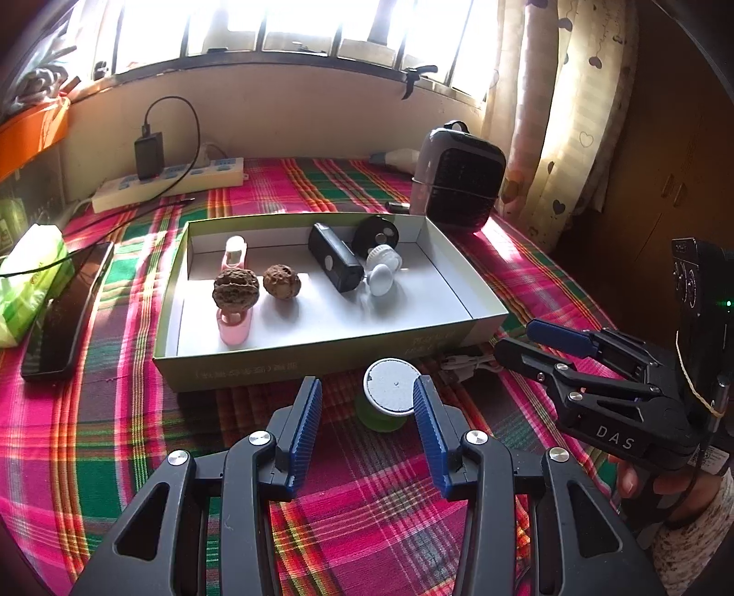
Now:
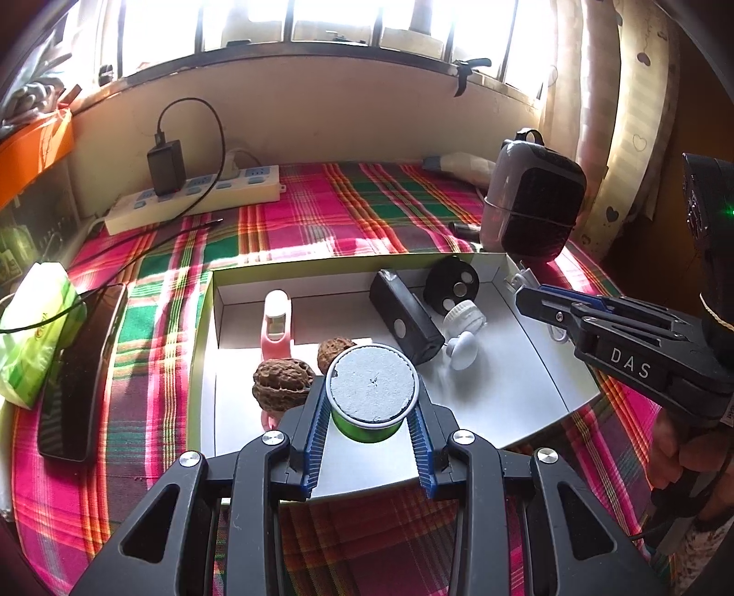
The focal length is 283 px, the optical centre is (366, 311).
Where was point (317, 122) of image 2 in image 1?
[279, 122]
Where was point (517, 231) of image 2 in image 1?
[441, 202]
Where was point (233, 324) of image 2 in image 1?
[201, 266]
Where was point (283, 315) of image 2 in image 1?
[239, 251]
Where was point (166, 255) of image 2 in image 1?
[146, 224]
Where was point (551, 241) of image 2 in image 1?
[474, 212]
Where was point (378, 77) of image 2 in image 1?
[334, 83]
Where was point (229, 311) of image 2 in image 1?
[198, 257]
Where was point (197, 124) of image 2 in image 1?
[177, 119]
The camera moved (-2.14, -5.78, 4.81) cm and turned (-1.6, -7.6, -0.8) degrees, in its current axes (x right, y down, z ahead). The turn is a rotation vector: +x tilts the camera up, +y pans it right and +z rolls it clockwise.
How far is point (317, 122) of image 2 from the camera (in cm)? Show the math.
Match in image 1: (279, 122)
Lens distortion: too large to triangulate
Depth ≈ 37.5 cm
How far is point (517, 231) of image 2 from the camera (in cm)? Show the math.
Match in image 1: (441, 202)
Lens distortion: too large to triangulate
Depth ≈ 25.1 cm
